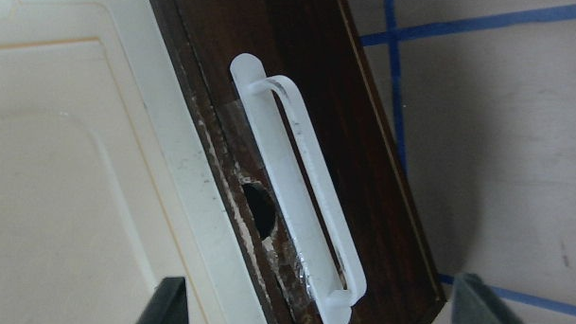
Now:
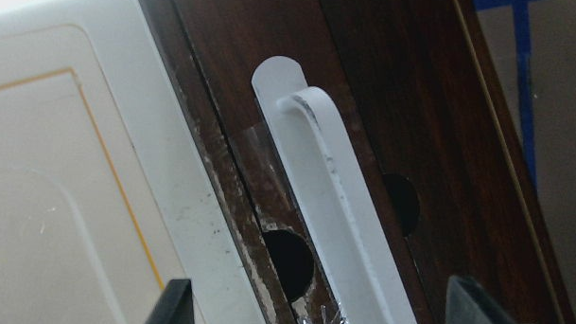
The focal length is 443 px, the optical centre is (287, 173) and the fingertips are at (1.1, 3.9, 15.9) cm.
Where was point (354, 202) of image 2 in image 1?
[313, 155]
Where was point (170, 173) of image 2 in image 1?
[173, 131]
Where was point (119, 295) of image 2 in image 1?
[137, 224]
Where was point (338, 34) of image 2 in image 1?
[282, 46]
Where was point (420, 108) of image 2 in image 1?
[334, 107]
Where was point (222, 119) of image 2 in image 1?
[211, 94]
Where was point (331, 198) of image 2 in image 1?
[288, 160]
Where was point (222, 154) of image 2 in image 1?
[212, 120]
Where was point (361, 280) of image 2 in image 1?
[312, 223]
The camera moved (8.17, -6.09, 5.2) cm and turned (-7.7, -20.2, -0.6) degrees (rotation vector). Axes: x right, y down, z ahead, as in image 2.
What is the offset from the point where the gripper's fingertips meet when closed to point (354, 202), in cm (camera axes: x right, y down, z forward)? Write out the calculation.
Same point in image 1: (313, 155)
Lens distortion: small
Without the rotation = (313, 155) rotated by (7.7, 20.2, 0.6) degrees = (483, 91)
Parallax in x = 483 - 354 = 129 px
Pixels from centre = 483 - 287 = 196 px
Depth = (focal length × move right - pixels from centre × move ahead) / parallax = (443 × 8.17 - 196 × 5.2) / 129 = (3619.31 - 1019.2) / 129 = 2600.11 / 129 = 20.2 cm
Right of the camera = (x - centre x) × depth / focal length = (354 - 287) × 20.2 / 443 = 3.1 cm
Down from the camera = (y - centre y) × depth / focal length = (202 - 173) × 20.2 / 443 = 1.3 cm
Offset = (right, down, depth) - fingertips = (3.1, 1.3, 20.2) - (1.1, 3.9, 15.9) = (2.0, -2.6, 4.3) cm
Between the fingers? no
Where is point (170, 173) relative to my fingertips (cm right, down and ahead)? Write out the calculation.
Same point in image 1: (173, 131)
Lens distortion: small
Without the rotation = (173, 131) rotated by (7.7, 20.2, 0.6) degrees = (332, 71)
Parallax in x = 332 - 170 = 162 px
Pixels from centre = 332 - 287 = 45 px
Depth = (focal length × move right - pixels from centre × move ahead) / parallax = (443 × 8.17 - 45 × 5.2) / 162 = (3619.31 - 234) / 162 = 3385.31 / 162 = 20.9 cm
Right of the camera = (x - centre x) × depth / focal length = (170 - 287) × 20.9 / 443 = -5.5 cm
Down from the camera = (y - centre y) × depth / focal length = (173 - 173) × 20.9 / 443 = 0.0 cm
Offset = (right, down, depth) - fingertips = (-5.5, 0.0, 20.9) - (1.1, 3.9, 15.9) = (-6.6, -3.9, 5.0) cm
Between the fingers? no
